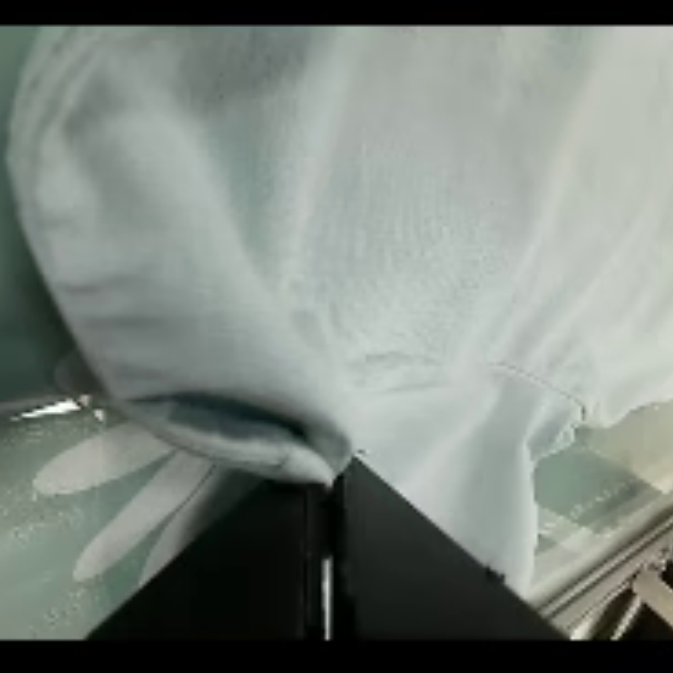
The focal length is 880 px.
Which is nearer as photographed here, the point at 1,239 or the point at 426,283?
the point at 1,239

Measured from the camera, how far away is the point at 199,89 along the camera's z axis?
140 millimetres

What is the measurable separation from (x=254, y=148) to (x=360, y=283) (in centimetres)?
5.3

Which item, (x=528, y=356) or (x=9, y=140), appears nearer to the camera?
(x=9, y=140)

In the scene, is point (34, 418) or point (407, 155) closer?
point (34, 418)

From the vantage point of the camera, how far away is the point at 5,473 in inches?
5.84

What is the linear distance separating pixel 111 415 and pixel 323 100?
0.07m

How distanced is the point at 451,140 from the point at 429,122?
1.1 centimetres

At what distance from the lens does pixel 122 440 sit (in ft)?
0.54

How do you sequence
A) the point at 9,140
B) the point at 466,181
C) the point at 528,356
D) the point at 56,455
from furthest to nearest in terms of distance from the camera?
the point at 528,356 → the point at 466,181 → the point at 56,455 → the point at 9,140

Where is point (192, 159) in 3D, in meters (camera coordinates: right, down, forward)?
(-0.024, -0.029, 0.144)

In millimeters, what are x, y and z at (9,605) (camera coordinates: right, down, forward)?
(-62, 51, 165)

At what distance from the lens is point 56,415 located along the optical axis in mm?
150

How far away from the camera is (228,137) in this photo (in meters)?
0.15

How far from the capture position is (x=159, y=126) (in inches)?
5.33

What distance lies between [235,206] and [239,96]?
0.064ft

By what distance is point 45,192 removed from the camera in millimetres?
126

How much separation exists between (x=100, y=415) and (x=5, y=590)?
3.8 centimetres

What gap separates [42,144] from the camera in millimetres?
122

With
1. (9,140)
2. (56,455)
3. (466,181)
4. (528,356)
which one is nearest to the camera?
(9,140)

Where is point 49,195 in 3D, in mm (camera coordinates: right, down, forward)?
(-41, -20, 127)

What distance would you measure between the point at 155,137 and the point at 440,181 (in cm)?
8.9

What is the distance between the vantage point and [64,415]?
0.15 meters
